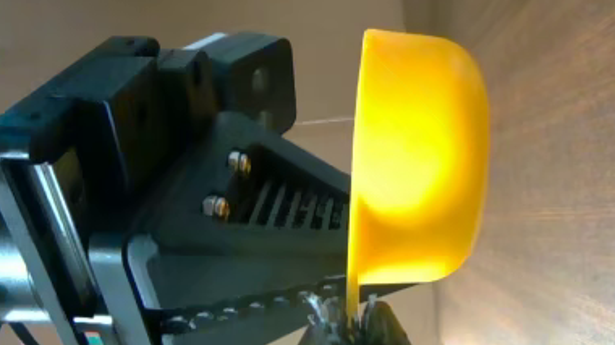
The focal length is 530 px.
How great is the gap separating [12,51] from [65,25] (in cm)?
10.7

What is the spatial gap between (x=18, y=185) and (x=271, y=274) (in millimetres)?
59

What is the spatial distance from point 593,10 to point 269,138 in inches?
9.43

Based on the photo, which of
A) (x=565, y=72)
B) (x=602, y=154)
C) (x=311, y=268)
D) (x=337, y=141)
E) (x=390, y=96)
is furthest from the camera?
(x=337, y=141)

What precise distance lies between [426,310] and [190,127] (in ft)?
2.65

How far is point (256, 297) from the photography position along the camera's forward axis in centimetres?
13.9

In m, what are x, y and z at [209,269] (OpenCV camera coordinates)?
(-0.022, 0.023, 0.129)

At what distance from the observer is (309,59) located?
37.16 inches

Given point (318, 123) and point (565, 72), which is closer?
point (565, 72)

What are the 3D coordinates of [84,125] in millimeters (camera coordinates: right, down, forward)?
(-52, -11, 130)

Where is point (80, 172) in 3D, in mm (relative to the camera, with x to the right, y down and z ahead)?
(-52, 0, 128)

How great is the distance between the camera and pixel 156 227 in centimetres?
12.7

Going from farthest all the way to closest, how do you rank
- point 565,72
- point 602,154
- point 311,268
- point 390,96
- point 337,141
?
1. point 337,141
2. point 565,72
3. point 602,154
4. point 311,268
5. point 390,96

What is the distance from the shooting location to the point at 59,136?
0.399 feet

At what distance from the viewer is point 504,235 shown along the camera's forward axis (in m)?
0.50

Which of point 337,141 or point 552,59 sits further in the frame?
point 337,141

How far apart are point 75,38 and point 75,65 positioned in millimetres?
947

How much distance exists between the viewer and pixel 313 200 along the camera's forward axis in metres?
0.16

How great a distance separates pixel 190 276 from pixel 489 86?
0.44 meters

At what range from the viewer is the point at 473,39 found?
0.54 metres

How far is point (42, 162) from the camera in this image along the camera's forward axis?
11.8 cm

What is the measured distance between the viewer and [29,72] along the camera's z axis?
3.247 ft

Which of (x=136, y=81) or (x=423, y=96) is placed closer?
(x=423, y=96)
